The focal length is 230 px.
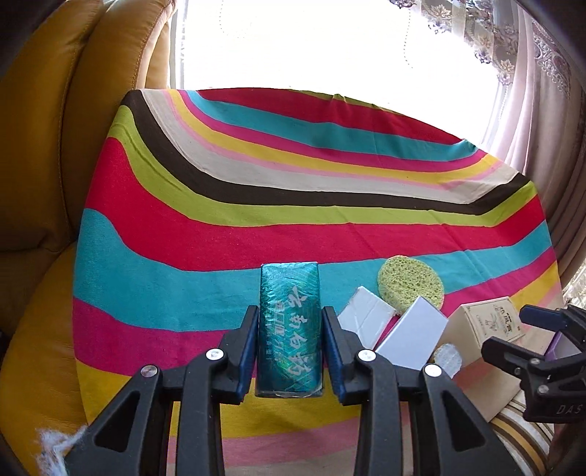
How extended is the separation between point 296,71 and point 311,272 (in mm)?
561

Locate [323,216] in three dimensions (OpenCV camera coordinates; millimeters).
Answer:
(46, -48, 297)

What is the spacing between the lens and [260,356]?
0.095 m

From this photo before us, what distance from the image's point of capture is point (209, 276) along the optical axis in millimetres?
206

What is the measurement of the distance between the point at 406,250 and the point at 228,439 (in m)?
0.279

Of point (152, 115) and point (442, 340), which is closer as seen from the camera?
point (442, 340)

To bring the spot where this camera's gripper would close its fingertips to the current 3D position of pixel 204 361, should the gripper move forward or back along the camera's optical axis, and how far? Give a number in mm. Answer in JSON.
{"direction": "back", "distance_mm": 61}

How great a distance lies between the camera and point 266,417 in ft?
0.408

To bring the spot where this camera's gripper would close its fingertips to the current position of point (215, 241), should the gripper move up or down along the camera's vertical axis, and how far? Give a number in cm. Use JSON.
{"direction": "up", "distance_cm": 4.7}

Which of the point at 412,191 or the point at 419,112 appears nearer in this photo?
the point at 412,191

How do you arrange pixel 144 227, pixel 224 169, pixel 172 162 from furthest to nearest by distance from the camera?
pixel 224 169
pixel 172 162
pixel 144 227

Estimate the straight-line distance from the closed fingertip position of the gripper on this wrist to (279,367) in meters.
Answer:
0.042

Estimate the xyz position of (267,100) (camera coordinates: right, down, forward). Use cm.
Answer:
(-4.8, -33.1, 41.0)

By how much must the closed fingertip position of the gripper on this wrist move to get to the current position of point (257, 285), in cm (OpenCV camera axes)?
(-2.9, -0.5, 7.6)

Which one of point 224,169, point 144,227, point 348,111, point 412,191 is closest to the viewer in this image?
point 144,227

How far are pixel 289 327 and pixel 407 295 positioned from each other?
0.483 feet

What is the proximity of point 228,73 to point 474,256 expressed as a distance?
2.208 feet

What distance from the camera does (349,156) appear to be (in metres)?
0.470

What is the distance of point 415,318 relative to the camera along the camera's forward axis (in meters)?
0.145

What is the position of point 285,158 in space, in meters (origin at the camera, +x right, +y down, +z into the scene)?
(-0.007, -0.179, 0.404)

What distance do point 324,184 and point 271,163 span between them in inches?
3.97

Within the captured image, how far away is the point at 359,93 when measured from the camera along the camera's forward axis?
462mm

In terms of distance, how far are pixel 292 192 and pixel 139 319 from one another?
26.7 centimetres

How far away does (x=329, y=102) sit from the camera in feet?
1.419

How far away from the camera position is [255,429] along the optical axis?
11.7 centimetres

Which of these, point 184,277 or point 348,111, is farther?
point 348,111

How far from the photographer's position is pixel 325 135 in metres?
0.457
